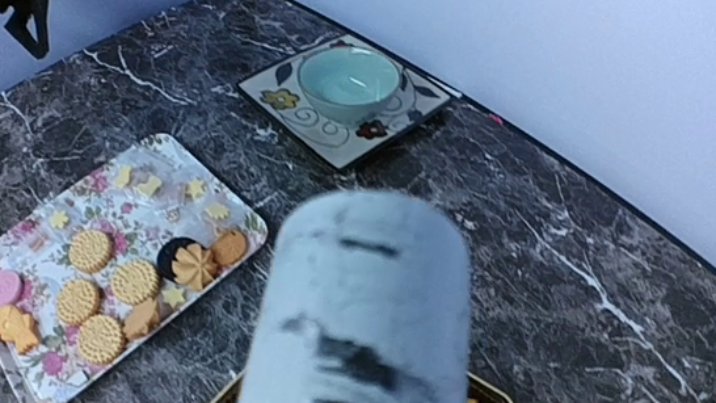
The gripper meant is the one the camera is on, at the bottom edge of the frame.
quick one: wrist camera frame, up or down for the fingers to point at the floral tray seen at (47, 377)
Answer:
down
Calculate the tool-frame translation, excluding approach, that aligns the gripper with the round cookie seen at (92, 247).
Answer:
left: 26.4 cm; down: 15.2 cm
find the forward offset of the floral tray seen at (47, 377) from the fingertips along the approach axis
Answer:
13.5 cm
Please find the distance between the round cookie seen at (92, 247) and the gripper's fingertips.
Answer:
39.9 cm
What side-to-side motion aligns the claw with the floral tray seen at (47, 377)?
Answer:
left: 27.7 cm
